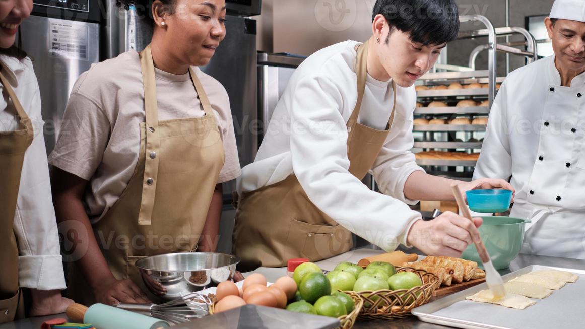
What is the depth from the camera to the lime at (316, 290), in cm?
119.3
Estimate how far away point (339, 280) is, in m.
1.321
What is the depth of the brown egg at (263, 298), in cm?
111.9
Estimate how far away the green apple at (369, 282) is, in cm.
130.0
